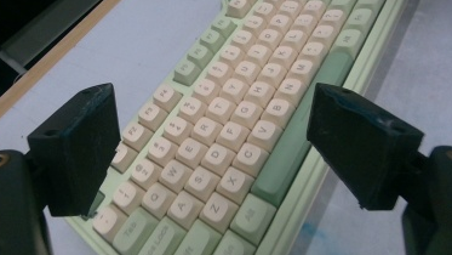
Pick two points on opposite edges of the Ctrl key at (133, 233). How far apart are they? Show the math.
True size ≈ 1.6 cm
Endpoints: (122, 226), (145, 241)
Size in the image = √((145 − 122)² + (241 − 226)²) = 27 px
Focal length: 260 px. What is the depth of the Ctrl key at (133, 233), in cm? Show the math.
Distance = focal length × true size ÷ size in the image = 260 × 1.6 ÷ 27 = 15.4 cm
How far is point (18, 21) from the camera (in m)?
1.379
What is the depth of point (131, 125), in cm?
19.7
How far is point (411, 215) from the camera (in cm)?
6.7
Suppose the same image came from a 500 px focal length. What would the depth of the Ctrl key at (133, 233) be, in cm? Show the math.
Distance = focal length × true size ÷ size in the image = 500 × 1.6 ÷ 27 = 29.6 cm
